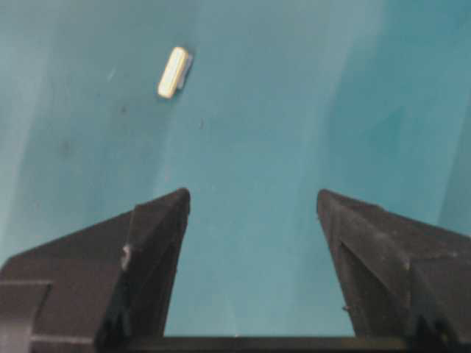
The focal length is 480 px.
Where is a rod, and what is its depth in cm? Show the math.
Position in the image: (174, 71)
Edges: (165, 98), (185, 48)
Span in pixels = √((185 − 165)² + (98 − 48)²) = 54 px
Real span ≈ 2.8 cm
Distance = focal length × real span ÷ span in pixels = 480 × 2.8 ÷ 54 = 24.9 cm
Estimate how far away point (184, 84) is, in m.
0.249
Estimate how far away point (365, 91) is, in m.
0.254
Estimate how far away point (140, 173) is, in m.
0.245
